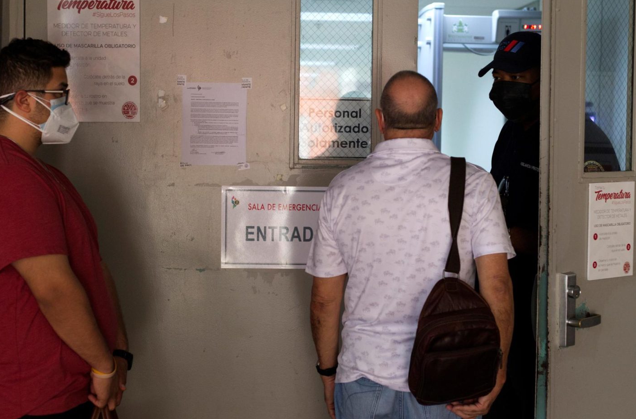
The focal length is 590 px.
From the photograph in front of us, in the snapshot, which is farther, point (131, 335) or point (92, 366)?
point (131, 335)

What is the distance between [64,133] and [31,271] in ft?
1.70

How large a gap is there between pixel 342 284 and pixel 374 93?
3.26 ft

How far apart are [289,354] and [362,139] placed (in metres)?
0.97

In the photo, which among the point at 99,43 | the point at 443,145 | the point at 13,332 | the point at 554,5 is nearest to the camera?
the point at 13,332

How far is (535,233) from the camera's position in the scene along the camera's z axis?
242 cm

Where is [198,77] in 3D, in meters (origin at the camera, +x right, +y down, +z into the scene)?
(-0.49, -0.55, 2.42)

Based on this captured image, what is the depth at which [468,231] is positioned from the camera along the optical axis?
166 cm

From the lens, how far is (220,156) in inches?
95.6

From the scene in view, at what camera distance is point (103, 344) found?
1.67 metres

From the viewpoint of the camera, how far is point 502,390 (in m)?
2.61

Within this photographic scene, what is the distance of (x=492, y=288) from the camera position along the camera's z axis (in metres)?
1.66

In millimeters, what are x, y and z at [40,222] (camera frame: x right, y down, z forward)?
(-725, 35, 1525)

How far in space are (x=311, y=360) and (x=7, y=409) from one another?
121 cm

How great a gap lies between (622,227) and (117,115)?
201cm

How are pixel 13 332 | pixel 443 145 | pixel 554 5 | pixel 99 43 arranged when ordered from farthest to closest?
pixel 443 145 > pixel 99 43 > pixel 554 5 > pixel 13 332

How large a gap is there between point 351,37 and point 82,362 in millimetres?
1647

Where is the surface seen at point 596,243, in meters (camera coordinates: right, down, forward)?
(0.97, 0.12, 2.05)

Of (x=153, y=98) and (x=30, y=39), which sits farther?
(x=153, y=98)

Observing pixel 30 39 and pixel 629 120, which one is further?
pixel 629 120

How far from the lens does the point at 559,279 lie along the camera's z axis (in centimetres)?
198

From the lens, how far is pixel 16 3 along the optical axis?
7.80 feet

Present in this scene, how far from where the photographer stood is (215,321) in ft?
8.04
